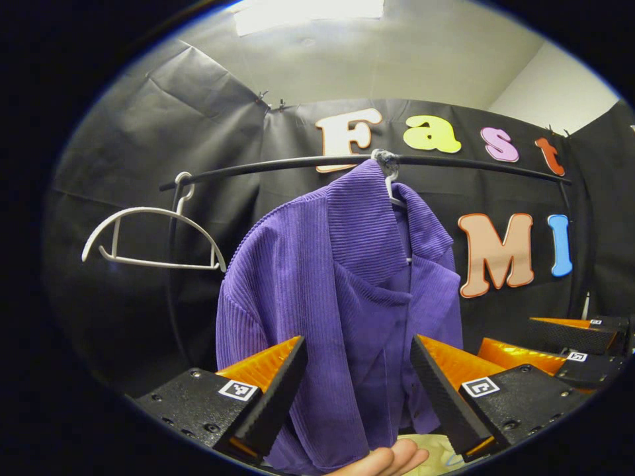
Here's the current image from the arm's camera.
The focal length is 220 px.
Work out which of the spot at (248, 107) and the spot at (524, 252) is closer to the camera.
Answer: spot at (524, 252)
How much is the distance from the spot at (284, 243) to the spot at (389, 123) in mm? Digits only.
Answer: 785
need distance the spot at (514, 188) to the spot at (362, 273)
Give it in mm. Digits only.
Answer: 739
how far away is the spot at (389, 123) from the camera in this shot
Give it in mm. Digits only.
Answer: 686
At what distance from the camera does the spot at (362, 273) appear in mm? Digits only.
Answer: 196
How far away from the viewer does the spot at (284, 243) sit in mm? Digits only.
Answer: 174
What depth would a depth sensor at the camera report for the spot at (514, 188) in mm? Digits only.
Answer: 481
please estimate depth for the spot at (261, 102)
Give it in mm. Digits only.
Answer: 789
